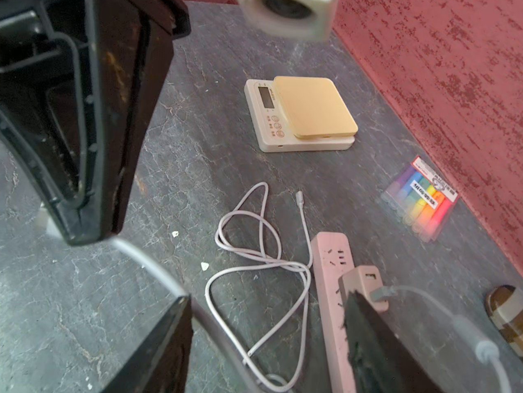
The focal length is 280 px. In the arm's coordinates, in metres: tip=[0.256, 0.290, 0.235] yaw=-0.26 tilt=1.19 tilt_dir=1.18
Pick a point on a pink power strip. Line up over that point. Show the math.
Pink power strip: at (333, 261)
Going straight down, the gripper lands at: (193, 374)
Gap right in the image ≈ 0.143 m
Gap up in the image ≈ 0.102 m
Image right, in the arm's axes = (cos(yaw), sin(yaw)) = (cos(-0.26), sin(-0.26)) = (0.966, -0.257)
Image up, in the arm's axes = (-sin(yaw), cos(yaw)) = (0.257, 0.966)
Move = gap right · image right + gap up · image up = 0.143 · (0.966, -0.257) + 0.102 · (0.257, 0.966) = (0.164, 0.062) m
Goal = tip + move = (0.256, 0.290) + (0.164, 0.062) = (0.420, 0.352) m
Distance to move = √(0.164² + 0.062²) = 0.175 m
Lined up to begin with (within 0.02 m)? 0.175 ≥ 0.02, so no
